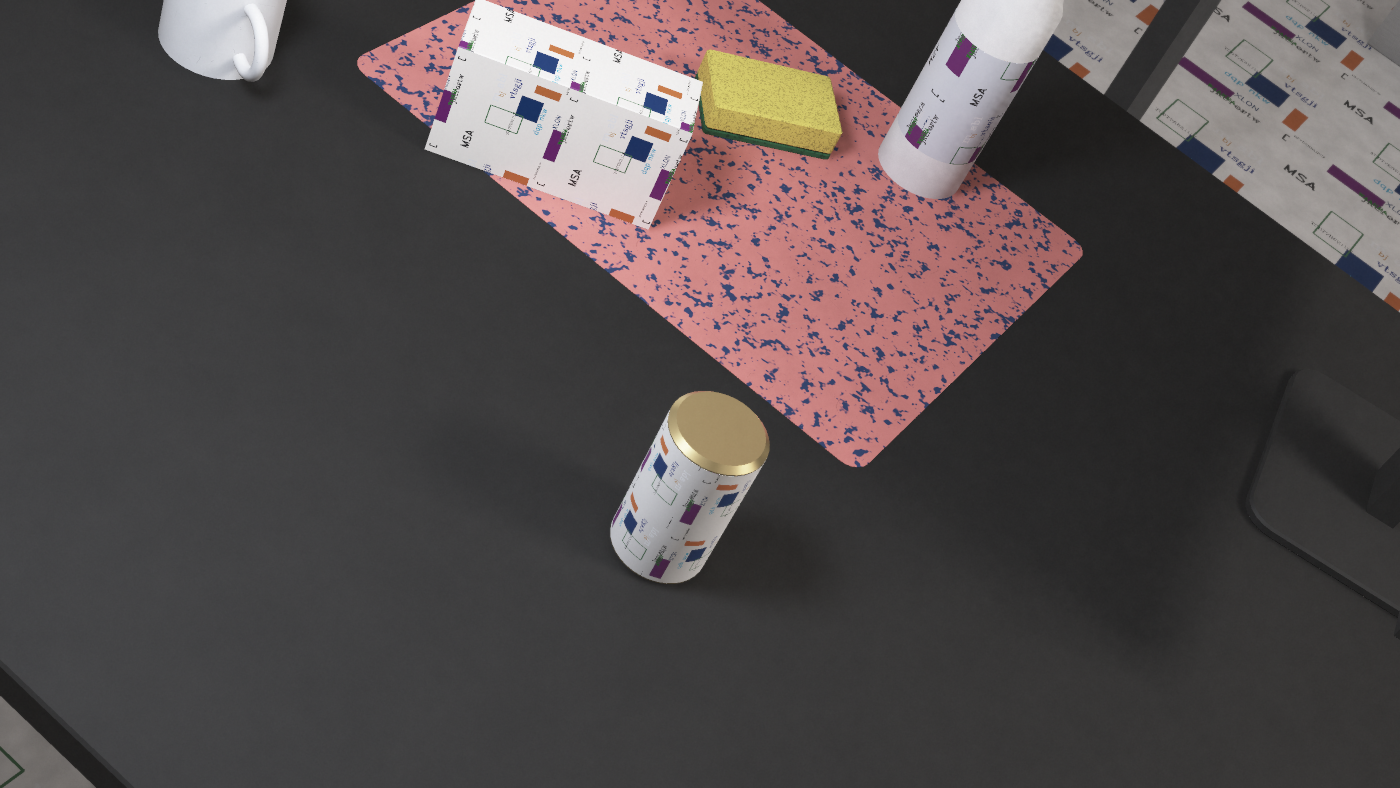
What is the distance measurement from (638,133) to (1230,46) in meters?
2.850

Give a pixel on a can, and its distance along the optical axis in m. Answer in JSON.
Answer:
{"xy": [689, 486], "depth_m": 1.135}

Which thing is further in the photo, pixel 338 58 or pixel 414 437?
pixel 338 58

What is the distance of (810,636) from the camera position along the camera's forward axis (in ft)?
4.007

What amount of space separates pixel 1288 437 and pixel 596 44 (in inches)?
25.16

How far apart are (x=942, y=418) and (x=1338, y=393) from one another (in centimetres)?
40.0

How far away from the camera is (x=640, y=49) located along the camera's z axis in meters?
1.575

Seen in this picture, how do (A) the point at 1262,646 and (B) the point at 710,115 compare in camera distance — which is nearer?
(A) the point at 1262,646

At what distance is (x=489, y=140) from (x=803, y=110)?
0.291 metres

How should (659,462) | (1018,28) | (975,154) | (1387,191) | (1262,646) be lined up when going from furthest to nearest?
(1387,191) → (975,154) → (1018,28) → (1262,646) → (659,462)

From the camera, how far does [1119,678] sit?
129.3 centimetres

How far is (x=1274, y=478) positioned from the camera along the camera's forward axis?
1.480m

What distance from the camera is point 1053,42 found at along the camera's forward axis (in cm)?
367.9

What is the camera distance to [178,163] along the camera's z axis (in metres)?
1.302

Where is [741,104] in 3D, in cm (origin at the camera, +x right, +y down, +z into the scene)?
(3.4, -23.4, 151.9)

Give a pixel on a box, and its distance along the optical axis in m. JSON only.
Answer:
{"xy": [564, 114], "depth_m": 1.360}

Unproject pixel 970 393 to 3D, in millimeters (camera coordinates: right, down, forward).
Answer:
(206, 0, 1435)

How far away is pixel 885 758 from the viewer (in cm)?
117.8

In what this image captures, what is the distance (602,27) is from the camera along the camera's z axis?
157.7cm
